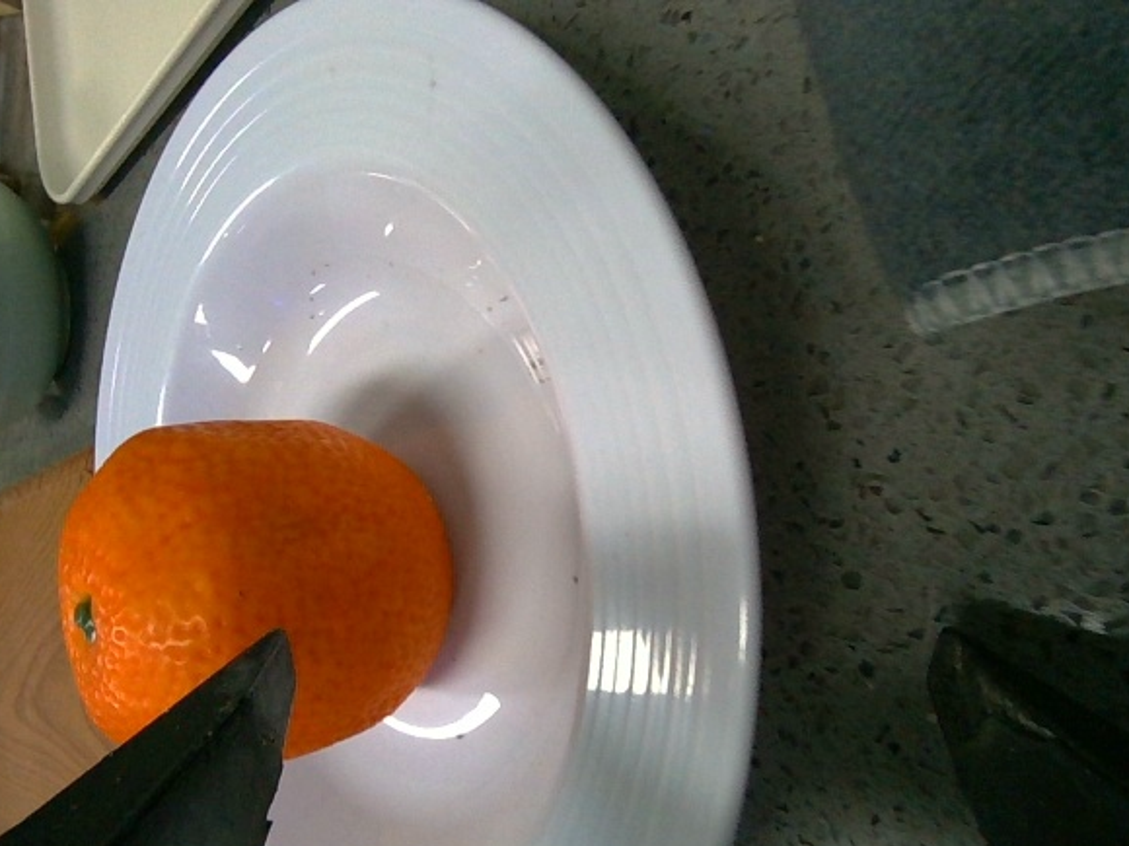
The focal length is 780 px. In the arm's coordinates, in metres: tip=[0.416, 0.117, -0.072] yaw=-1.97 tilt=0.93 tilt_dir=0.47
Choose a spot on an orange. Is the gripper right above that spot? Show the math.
Orange: pixel (259, 582)
Where the gripper would land: (634, 641)
Gap right in the image ≈ -0.055 m
Gap up in the image ≈ 0.004 m
Image right, in the arm's axes = (cos(yaw), sin(yaw)) = (cos(-1.97), sin(-1.97)) = (-0.389, -0.921)
Image up, in the arm's axes = (-sin(yaw), cos(yaw)) = (0.921, -0.389)
Move = gap right × image right + gap up × image up = -0.055 × (-0.389, -0.921) + 0.004 × (0.921, -0.389) = (0.025, 0.049) m
Target = tip + move = (0.416, 0.117) + (0.025, 0.049) = (0.441, 0.166) m
Distance to move = √(0.025² + 0.049²) = 0.055 m
Lined up (within 0.02 m)? 0.055 ≥ 0.02, so no
